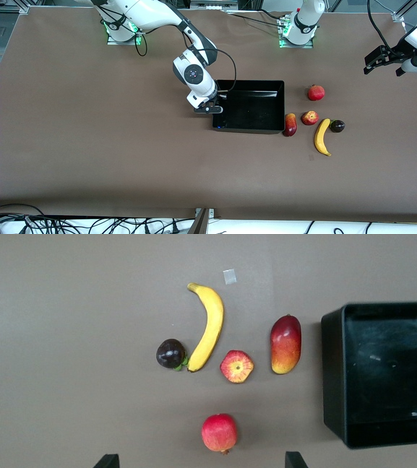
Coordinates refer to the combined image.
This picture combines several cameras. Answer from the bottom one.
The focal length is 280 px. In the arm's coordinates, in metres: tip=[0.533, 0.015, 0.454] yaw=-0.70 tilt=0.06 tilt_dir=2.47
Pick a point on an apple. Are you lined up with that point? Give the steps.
Apple: pixel (236, 367)
Where the gripper would land: (229, 366)
Error right in the picture ≈ 0.015 m
Error up in the picture ≈ -0.003 m
Picture right, in the arm's axes = (cos(yaw), sin(yaw)) = (cos(-0.70), sin(-0.70)) = (0.765, -0.644)
Picture up, in the arm's axes = (-sin(yaw), cos(yaw)) = (0.644, 0.765)
Move = error right · picture right + error up · picture up = 0.015 · (0.765, -0.644) + (-0.003) · (0.644, 0.765) = (0.010, -0.012) m
Goal = tip + move = (0.533, 0.015) + (0.010, -0.012) = (0.543, 0.003) m
Distance to move = √(0.010² + (-0.012)²) = 0.016 m
Lined up (within 0.02 m)? 0.016 < 0.02, so yes
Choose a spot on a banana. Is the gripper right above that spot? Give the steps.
Banana: pixel (208, 326)
Where the gripper would land: (229, 366)
Error right in the picture ≈ -0.041 m
Error up in the picture ≈ 0.081 m
Picture right, in the arm's axes = (cos(yaw), sin(yaw)) = (cos(-0.70), sin(-0.70)) = (0.765, -0.644)
Picture up, in the arm's axes = (-sin(yaw), cos(yaw)) = (0.644, 0.765)
Move = error right · picture right + error up · picture up = -0.041 · (0.765, -0.644) + 0.081 · (0.644, 0.765) = (0.021, 0.088) m
Goal = tip + move = (0.533, 0.015) + (0.021, 0.088) = (0.554, 0.103) m
Distance to move = √(0.021² + 0.088²) = 0.090 m
Lined up (within 0.02 m)? 0.090 ≥ 0.02, so no
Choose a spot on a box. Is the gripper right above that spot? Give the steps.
Box: pixel (334, 371)
Where the gripper would land: (229, 366)
Error right in the picture ≈ 0.199 m
Error up in the picture ≈ -0.011 m
Picture right, in the arm's axes = (cos(yaw), sin(yaw)) = (cos(-0.70), sin(-0.70)) = (0.765, -0.644)
Picture up, in the arm's axes = (-sin(yaw), cos(yaw)) = (0.644, 0.765)
Move = error right · picture right + error up · picture up = 0.199 · (0.765, -0.644) + (-0.011) · (0.644, 0.765) = (0.145, -0.137) m
Goal = tip + move = (0.533, 0.015) + (0.145, -0.137) = (0.678, -0.122) m
Distance to move = √(0.145² + (-0.137)²) = 0.199 m
Lined up (within 0.02 m)? 0.199 ≥ 0.02, so no
